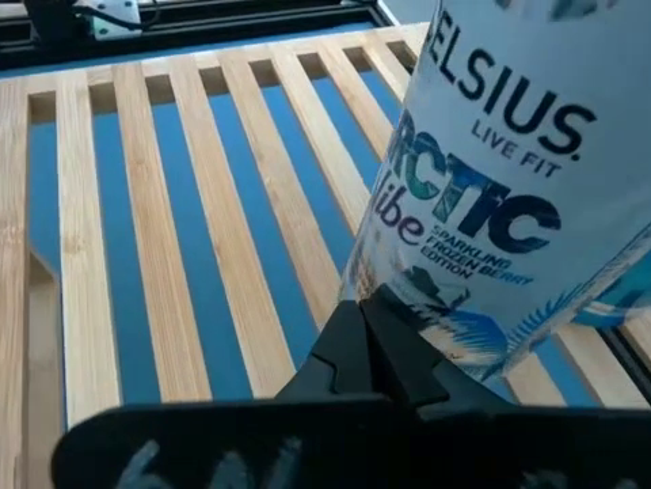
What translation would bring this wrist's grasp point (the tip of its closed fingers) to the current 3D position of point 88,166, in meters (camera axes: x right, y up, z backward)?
(-0.101, 0.049, -0.056)

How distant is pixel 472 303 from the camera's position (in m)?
0.083

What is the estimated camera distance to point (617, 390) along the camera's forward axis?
0.137 meters

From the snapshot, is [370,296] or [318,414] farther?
[370,296]

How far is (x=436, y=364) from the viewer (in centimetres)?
7.0

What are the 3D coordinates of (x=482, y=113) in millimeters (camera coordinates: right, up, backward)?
(22, 18, -61)

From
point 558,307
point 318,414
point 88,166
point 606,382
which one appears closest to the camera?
point 318,414

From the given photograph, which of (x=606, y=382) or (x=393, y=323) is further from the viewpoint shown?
(x=606, y=382)

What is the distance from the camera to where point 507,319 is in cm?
8.4

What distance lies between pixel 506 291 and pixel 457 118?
1.32 inches

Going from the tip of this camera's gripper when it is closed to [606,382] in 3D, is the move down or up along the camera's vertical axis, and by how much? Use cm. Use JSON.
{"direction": "down", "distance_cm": 2.5}

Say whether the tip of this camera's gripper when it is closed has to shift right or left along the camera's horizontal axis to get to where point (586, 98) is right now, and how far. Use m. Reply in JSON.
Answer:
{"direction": "right", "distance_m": 0.020}

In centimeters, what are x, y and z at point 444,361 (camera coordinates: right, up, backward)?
(2.0, -1.9, -7.2)

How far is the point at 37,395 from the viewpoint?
0.429ft

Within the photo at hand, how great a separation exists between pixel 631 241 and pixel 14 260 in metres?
0.170

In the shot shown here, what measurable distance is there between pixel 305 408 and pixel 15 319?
136 mm

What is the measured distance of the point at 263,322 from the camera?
5.24 inches

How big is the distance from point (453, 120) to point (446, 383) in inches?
1.54

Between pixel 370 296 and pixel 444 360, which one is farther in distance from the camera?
pixel 370 296

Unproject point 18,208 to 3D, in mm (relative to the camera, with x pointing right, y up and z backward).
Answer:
(-109, 13, -155)

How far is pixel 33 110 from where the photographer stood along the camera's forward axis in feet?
0.617

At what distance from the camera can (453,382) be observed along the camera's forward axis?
0.213ft

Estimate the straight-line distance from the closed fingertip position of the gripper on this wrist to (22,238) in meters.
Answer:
0.124

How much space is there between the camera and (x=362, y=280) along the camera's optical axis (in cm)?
10.3

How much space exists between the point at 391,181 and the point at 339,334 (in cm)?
3.1

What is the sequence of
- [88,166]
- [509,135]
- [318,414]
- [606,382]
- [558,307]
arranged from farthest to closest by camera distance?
1. [88,166]
2. [606,382]
3. [558,307]
4. [509,135]
5. [318,414]
